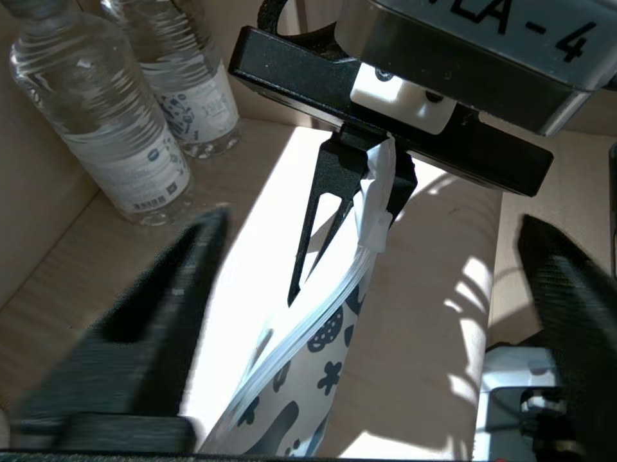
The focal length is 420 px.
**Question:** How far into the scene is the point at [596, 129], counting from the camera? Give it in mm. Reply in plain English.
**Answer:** Relative to the camera, the point at [596, 129] sits at a depth of 1398 mm.

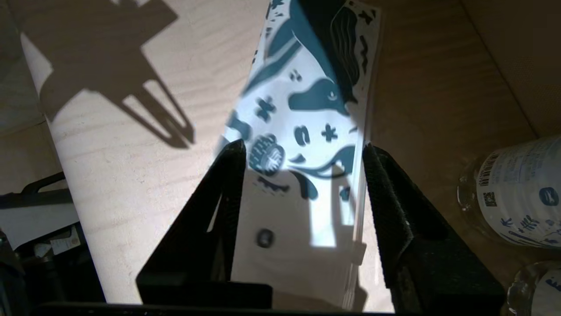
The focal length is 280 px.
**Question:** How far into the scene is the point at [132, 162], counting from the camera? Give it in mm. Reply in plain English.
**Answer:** Relative to the camera, the point at [132, 162] sits at a depth of 200 mm.

